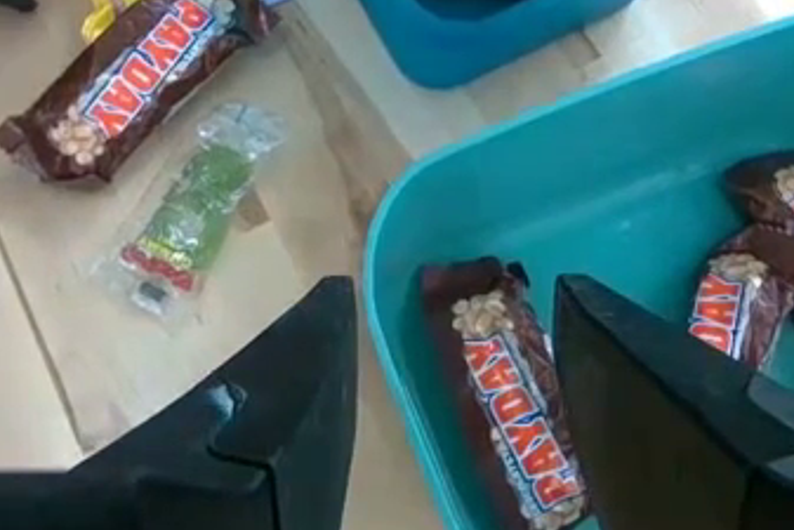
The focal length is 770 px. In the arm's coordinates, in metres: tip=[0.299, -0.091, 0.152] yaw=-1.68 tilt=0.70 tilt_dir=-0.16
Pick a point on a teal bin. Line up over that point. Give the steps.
Teal bin: pixel (644, 276)
Going straight down, the gripper lands at: (414, 400)
Error right in the image ≈ 0.082 m
Error up in the image ≈ 0.043 m
Image right, in the arm's axes = (cos(yaw), sin(yaw)) = (cos(-1.68), sin(-1.68)) = (-0.109, -0.994)
Image up, in the arm's axes = (-sin(yaw), cos(yaw)) = (0.994, -0.109)
Move = error right × image right + error up × image up = 0.082 × (-0.109, -0.994) + 0.043 × (0.994, -0.109) = (0.034, -0.086) m
Target = tip + move = (0.299, -0.091) + (0.034, -0.086) = (0.333, -0.177) m
Distance to move = √(0.034² + (-0.086)²) = 0.092 m
Lined up already (within 0.02 m)? 0.092 ≥ 0.02, so no
